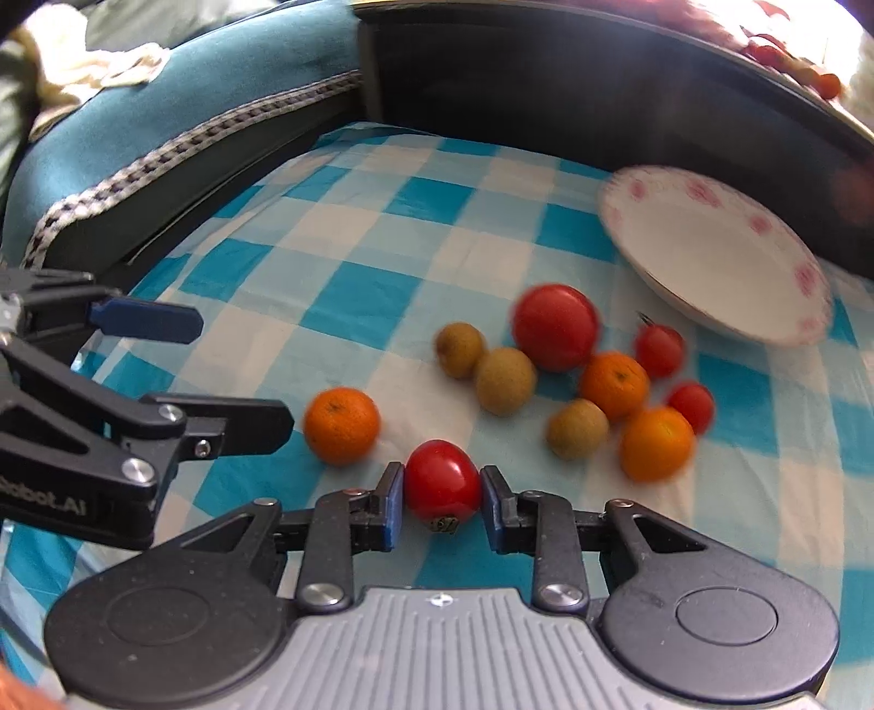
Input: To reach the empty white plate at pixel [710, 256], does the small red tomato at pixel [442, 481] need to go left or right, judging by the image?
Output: Right
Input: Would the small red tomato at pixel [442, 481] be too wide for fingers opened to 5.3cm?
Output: No
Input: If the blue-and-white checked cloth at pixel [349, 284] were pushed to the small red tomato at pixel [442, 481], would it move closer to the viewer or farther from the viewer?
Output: Closer
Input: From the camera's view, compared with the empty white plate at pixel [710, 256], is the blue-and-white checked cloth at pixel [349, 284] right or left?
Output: Left
